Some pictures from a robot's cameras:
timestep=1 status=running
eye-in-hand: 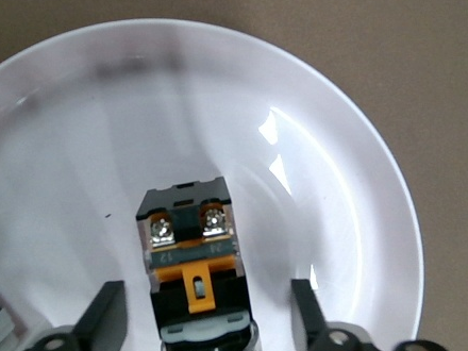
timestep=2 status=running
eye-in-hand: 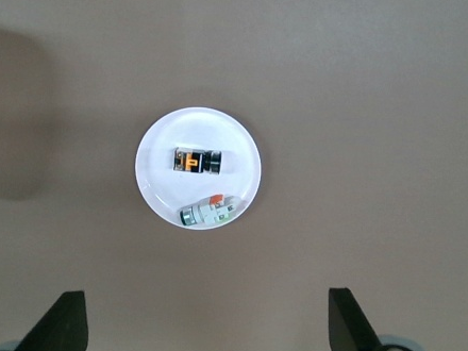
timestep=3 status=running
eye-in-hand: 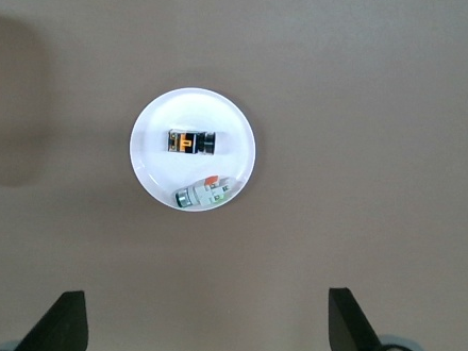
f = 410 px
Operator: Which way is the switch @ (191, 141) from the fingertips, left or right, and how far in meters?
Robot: left: 0.045 meters
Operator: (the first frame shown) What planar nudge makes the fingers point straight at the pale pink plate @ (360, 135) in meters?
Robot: right: 0.055 meters, then up: 0.066 meters
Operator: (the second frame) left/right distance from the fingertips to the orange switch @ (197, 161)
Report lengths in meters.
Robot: left: 0.038 meters
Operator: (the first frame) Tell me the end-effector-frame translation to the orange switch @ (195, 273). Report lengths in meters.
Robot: left: 0.001 meters, then up: 0.026 meters, then back: 0.037 meters
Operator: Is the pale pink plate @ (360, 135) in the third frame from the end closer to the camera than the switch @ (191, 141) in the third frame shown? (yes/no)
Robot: yes
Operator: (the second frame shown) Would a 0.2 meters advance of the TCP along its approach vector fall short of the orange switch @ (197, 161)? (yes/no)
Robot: yes
